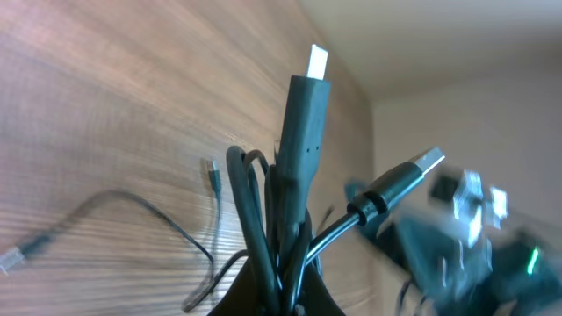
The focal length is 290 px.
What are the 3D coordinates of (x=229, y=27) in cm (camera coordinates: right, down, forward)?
(-7.7, -19.5, 42.2)

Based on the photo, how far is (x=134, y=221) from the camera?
0.901 feet

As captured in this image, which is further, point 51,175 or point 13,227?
point 51,175

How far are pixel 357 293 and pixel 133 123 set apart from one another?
2.251 ft

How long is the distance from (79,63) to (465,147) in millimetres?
948

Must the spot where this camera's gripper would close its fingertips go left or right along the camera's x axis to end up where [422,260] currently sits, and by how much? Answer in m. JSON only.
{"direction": "right", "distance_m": 0.121}

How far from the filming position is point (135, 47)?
0.294 metres

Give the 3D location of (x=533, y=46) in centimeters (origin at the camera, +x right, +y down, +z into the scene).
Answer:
(62.6, -28.0, 70.1)

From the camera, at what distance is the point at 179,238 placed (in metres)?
0.315

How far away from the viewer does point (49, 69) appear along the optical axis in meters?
0.230

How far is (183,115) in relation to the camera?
1.100 ft

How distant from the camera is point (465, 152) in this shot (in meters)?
0.846

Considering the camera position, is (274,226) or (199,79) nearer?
(274,226)

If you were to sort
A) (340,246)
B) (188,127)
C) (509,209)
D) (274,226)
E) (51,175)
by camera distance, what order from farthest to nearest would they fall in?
(509,209) → (340,246) → (188,127) → (51,175) → (274,226)

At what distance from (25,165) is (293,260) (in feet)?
0.772

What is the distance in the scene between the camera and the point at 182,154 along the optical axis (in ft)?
1.082

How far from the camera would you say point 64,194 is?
0.229m

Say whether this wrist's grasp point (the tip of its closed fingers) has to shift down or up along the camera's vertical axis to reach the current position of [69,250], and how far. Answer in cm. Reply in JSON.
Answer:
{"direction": "down", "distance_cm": 4.1}

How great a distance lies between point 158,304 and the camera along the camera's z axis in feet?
0.937

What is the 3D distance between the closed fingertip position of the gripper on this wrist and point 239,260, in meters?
0.317

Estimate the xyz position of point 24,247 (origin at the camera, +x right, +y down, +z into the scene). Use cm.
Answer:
(-18.8, 6.4, 20.6)

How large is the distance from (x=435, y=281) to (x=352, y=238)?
51.8 cm

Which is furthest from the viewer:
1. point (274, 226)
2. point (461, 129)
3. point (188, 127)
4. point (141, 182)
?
point (461, 129)

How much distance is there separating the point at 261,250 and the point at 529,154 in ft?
3.164

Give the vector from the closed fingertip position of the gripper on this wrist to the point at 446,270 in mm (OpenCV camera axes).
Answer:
(141, 61, 144)

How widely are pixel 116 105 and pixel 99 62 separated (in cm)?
4.1

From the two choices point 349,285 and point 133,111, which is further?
point 349,285
